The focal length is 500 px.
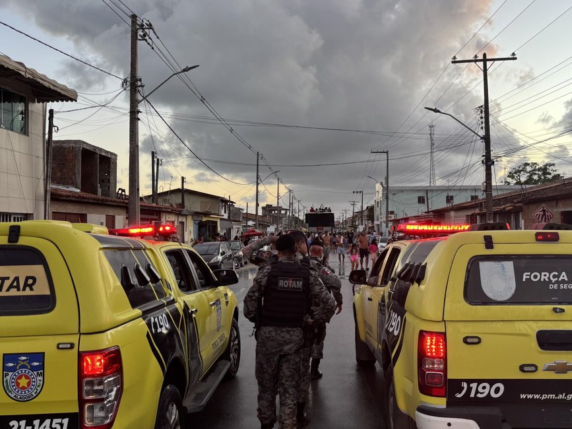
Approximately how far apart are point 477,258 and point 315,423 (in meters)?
2.57

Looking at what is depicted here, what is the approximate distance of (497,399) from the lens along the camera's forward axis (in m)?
3.09

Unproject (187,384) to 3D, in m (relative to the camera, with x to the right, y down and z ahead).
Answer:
(-0.78, 1.35, 3.97)

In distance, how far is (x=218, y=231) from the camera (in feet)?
181

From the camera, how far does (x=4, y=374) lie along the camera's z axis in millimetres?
2620

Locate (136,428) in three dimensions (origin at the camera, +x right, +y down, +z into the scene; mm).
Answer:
(-858, 1230, 2891)

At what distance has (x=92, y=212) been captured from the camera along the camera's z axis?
24.2 metres

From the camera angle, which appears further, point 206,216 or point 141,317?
point 206,216

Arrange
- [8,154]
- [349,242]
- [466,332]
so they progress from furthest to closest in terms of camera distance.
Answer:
[349,242] → [8,154] → [466,332]

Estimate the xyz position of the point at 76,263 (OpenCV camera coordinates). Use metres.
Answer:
(-1.16, 0.27, 2.79)

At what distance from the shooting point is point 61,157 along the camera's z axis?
28294mm

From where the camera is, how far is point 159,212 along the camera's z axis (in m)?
34.7

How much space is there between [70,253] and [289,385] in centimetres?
230

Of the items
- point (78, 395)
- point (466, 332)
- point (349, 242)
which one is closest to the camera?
point (78, 395)

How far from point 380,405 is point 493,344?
2635 millimetres

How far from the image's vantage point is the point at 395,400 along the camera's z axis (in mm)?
3596

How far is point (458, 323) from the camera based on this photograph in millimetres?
3110

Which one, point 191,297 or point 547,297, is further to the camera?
point 191,297

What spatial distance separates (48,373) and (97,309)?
385mm

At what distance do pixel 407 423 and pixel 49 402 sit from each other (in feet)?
7.25

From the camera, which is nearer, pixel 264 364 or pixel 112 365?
pixel 112 365

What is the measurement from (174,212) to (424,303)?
118ft

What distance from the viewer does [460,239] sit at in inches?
131
